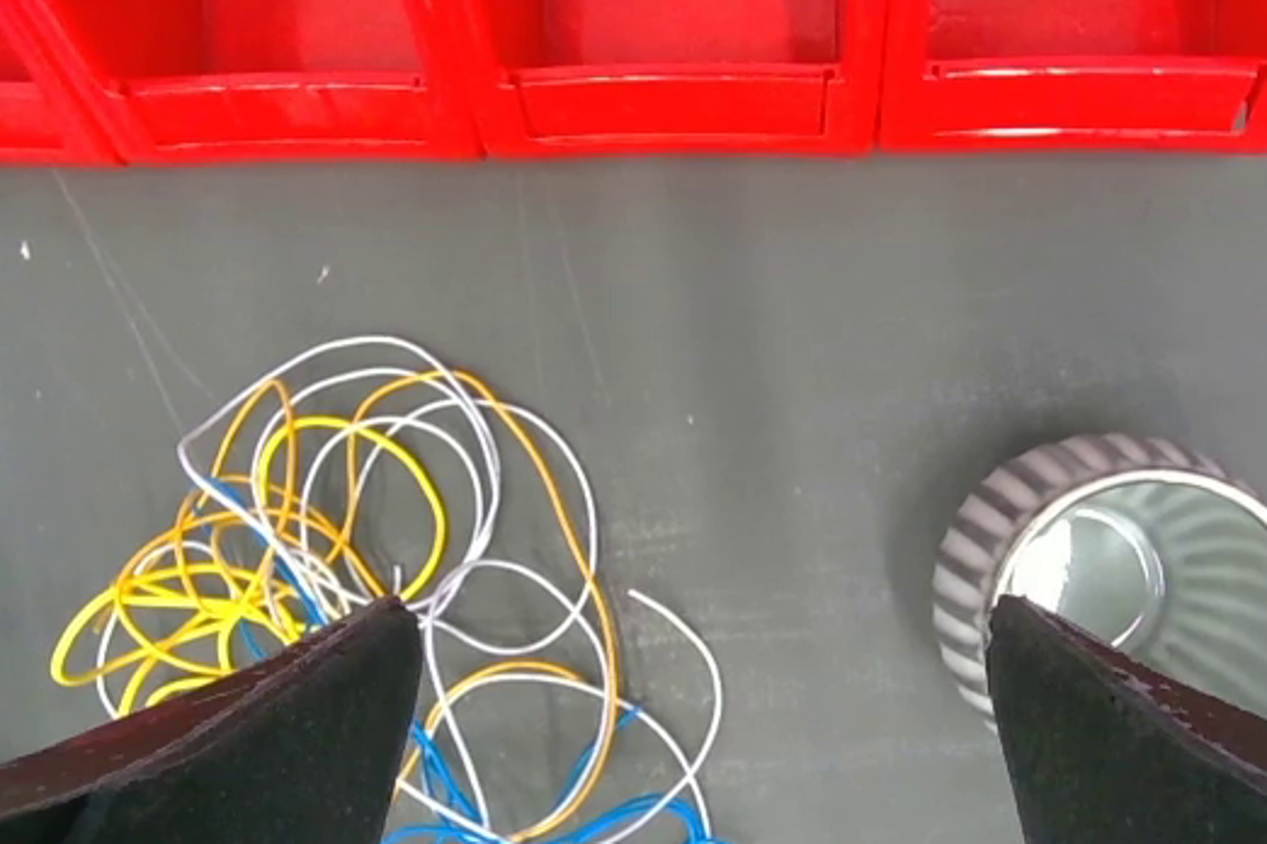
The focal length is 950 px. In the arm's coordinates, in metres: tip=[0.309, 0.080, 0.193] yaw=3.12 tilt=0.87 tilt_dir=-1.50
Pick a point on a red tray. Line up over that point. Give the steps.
Red tray: pixel (1175, 23)
Where the gripper would land: (761, 542)
Gap right in the image ≈ 0.133 m
Gap up in the image ≈ 0.171 m
Image right, in the arm's axes = (cos(yaw), sin(yaw)) = (cos(3.12), sin(3.12)) = (-1.000, 0.022)
Image up, in the arm's axes = (-sin(yaw), cos(yaw)) = (-0.022, -1.000)
Move = gap right × image right + gap up × image up = 0.133 × (-1.000, 0.022) + 0.171 × (-0.022, -1.000) = (-0.137, -0.168) m
Target = tip + move = (0.309, 0.080) + (-0.137, -0.168) = (0.172, -0.088) m
Distance to move = √((-0.137)² + (-0.168)²) = 0.217 m
Already lined up (within 0.02 m)? 0.217 ≥ 0.02, so no
